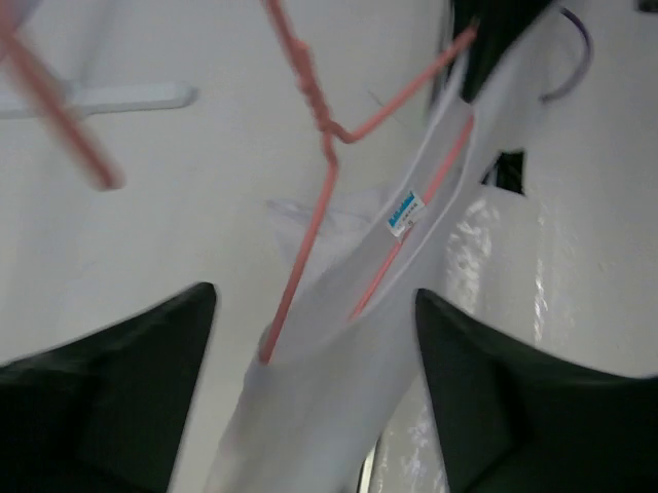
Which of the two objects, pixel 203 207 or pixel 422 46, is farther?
pixel 422 46

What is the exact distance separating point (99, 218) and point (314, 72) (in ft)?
1.201

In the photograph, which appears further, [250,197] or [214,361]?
[250,197]

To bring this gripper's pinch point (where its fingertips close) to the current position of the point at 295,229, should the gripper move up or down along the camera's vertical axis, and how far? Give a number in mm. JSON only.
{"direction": "up", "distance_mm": 43}

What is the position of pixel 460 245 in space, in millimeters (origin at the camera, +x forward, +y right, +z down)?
(492, 160, -5)

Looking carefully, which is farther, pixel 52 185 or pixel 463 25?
pixel 52 185

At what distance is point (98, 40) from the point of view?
0.660 m

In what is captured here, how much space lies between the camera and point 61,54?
0.653 metres

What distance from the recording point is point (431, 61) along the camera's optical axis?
23.83 inches

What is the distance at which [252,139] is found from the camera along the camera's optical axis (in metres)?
0.569

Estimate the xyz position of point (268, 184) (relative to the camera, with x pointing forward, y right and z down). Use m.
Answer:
(0.541, -0.080, -0.088)

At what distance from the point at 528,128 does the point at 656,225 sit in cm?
19.6

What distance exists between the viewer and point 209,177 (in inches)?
21.67

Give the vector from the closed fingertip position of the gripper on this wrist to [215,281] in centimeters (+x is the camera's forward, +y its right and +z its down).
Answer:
(34.5, -13.3, 2.2)

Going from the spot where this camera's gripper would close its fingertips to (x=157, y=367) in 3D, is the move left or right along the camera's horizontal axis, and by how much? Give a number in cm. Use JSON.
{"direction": "left", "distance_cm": 3.7}

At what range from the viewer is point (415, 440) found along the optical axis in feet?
1.363

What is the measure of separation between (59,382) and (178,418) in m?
0.059

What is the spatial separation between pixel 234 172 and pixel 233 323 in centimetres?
20.8

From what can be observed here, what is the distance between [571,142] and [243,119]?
45.5cm

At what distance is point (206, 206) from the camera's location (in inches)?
21.01

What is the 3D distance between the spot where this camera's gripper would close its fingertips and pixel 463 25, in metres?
0.168

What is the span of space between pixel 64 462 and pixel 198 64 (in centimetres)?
66.7

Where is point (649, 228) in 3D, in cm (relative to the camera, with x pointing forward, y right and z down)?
(49.0, 39.3, -2.7)

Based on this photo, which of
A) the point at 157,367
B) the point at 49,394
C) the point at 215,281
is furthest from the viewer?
the point at 215,281

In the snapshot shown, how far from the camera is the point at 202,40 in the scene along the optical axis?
2.119 ft

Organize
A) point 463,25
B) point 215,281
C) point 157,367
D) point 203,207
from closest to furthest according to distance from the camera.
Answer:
1. point 157,367
2. point 463,25
3. point 215,281
4. point 203,207

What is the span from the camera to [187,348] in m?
0.123
